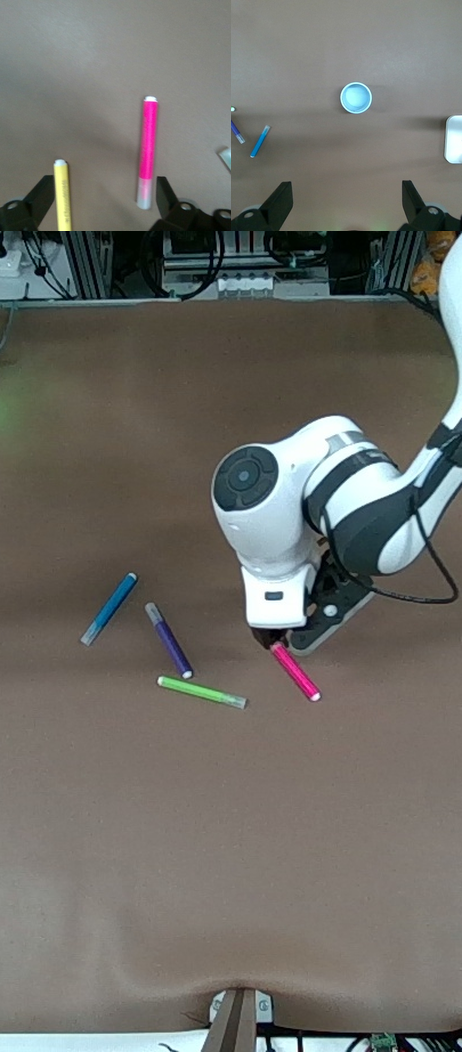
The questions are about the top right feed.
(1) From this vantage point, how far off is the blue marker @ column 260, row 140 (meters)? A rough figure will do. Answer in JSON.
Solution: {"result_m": 0.68}
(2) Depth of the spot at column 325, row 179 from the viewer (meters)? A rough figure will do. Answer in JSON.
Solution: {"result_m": 0.69}
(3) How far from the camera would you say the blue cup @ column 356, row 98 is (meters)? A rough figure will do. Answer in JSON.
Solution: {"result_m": 0.62}
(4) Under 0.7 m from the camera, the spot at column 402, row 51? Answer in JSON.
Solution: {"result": true}
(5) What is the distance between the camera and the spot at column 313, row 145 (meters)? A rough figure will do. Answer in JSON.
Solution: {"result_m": 0.67}
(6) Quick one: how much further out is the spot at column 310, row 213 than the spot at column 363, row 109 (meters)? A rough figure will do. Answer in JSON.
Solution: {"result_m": 0.18}
